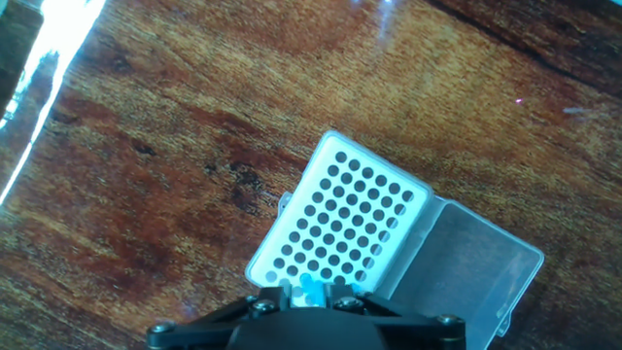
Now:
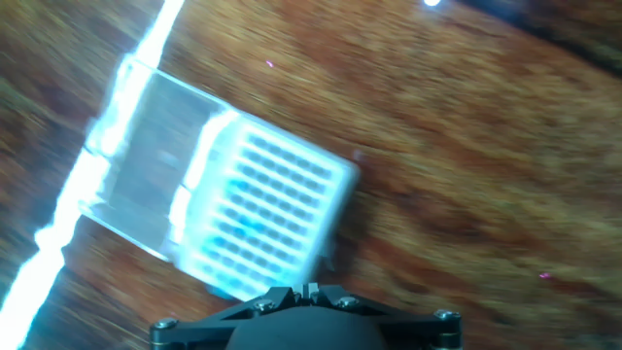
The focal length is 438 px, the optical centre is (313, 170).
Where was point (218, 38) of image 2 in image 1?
out of view
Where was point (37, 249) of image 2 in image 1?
out of view
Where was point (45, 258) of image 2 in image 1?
out of view
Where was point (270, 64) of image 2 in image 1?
out of view
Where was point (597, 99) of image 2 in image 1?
out of view
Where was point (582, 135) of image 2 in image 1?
out of view
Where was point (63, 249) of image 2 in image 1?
out of view
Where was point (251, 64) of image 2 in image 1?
out of view
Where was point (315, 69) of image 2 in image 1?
out of view
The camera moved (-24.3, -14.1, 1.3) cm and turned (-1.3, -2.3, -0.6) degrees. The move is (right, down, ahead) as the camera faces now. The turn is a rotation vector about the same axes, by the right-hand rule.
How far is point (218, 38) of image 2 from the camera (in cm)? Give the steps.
Match in image 1: out of view, so can't triangulate
Depth by eye ≈ 34.9 cm
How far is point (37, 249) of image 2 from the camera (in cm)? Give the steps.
Match in image 1: out of view, so can't triangulate
Depth by eye ≈ 37.3 cm
